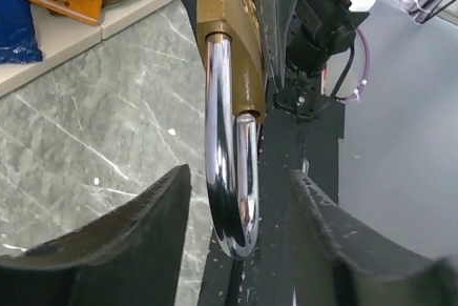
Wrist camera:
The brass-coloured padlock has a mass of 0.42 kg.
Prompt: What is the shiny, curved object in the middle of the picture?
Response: A metal padlock shackle

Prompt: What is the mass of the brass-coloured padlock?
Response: The brass-coloured padlock has a mass of 0.42 kg.

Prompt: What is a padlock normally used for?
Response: It is used to fasten things shut so they can't be opened without a key or code.

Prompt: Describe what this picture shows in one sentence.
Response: A brass-coloured padlock with a shiny U-shaped shackle is seen up close between two dark gripper fingers, with a grey marbled surface to the left and dark equipment with cables behind.

